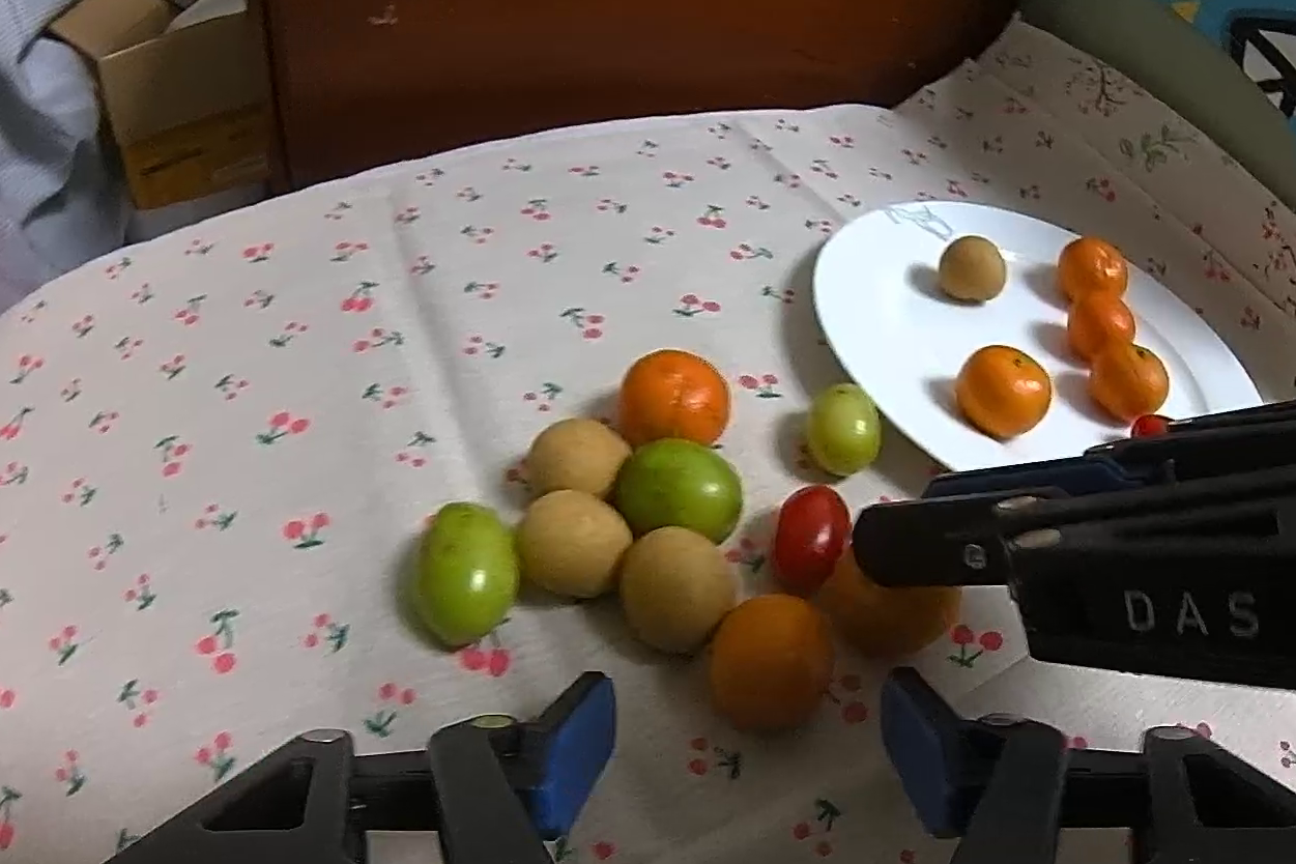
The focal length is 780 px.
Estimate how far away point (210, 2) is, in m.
0.428
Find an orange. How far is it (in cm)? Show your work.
Pixel: (774, 652)
Edge pixels: (771, 594), (771, 730)
Apparent size = 730 - 594 = 136 px
Physical size ~ 3.1 cm
Distance = focal length * physical size / apparent size = 780 * 3.1 / 136 = 17.8 cm
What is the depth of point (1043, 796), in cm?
7.8
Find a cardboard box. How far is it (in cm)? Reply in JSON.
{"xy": [186, 95], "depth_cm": 36.4}
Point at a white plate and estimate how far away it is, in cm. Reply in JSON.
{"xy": [900, 338], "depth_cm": 28.3}
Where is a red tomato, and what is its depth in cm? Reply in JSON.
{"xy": [814, 520], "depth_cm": 20.7}
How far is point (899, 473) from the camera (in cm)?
24.5
